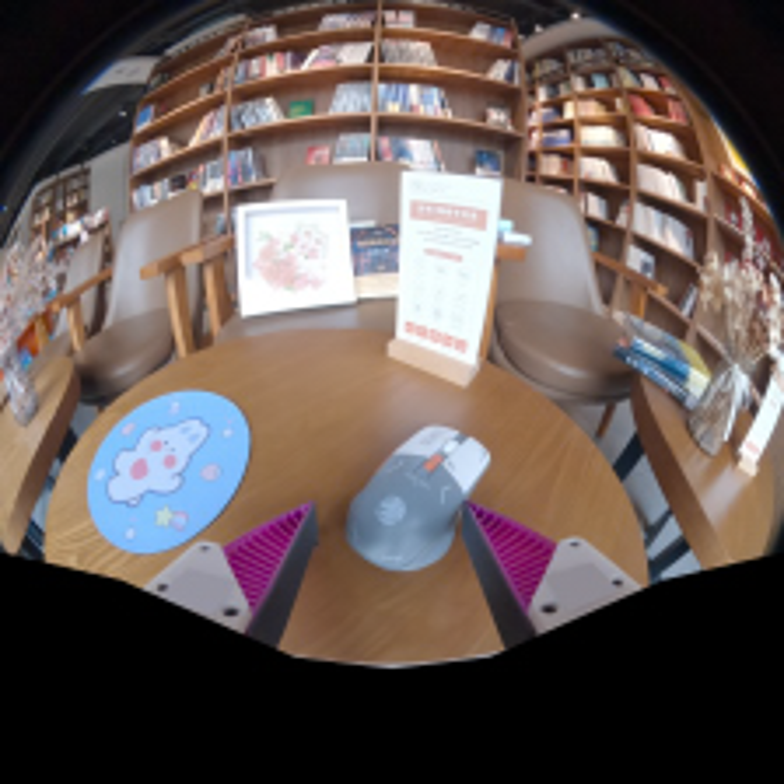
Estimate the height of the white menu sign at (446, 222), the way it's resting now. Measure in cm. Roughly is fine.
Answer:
Its top is 21 centimetres up.
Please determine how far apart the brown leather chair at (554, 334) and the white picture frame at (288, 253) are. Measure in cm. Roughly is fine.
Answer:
Roughly 68 centimetres in a straight line.
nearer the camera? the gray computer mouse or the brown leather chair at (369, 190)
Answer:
The closer one is the gray computer mouse.
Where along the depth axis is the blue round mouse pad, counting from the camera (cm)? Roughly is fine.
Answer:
Estimated at 21 centimetres.
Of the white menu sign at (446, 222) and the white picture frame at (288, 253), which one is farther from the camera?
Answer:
The white picture frame sits farther back.
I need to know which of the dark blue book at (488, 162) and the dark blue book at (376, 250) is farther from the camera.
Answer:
My answer is the dark blue book at (488, 162).
